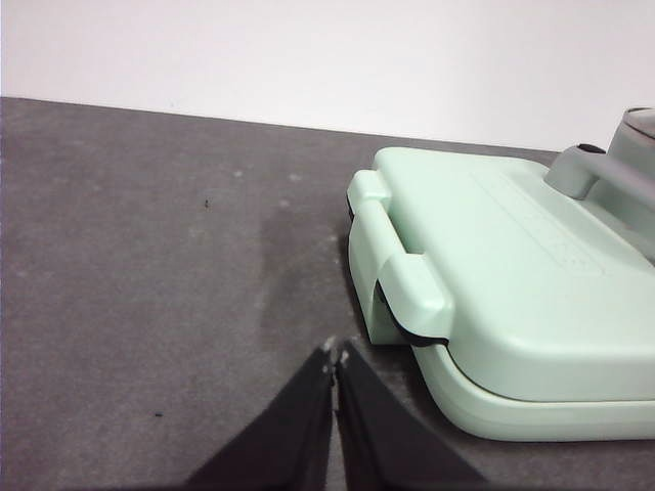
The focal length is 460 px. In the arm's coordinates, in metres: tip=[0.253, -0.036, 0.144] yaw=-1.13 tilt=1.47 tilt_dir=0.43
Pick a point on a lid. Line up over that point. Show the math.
Lid: pixel (554, 294)
Spot straight below the gripper: below the image
Error right in the image ~ 0.115 m
Error up in the image ~ 0.094 m
Image right, in the arm's axes = (cos(yaw), sin(yaw)) = (cos(-1.13), sin(-1.13)) = (0.427, -0.904)
Image up, in the arm's axes = (-sin(yaw), cos(yaw)) = (0.904, 0.427)
Move = error right * image right + error up * image up = 0.115 * (0.427, -0.904) + 0.094 * (0.904, 0.427) = (0.134, -0.064) m
Goal = tip + move = (0.253, -0.036) + (0.134, -0.064) = (0.387, -0.100) m
Distance to move = sqrt(0.134**2 + (-0.064)**2) = 0.148 m
Lined up already (within 0.02 m)? 0.148 >= 0.02, so no
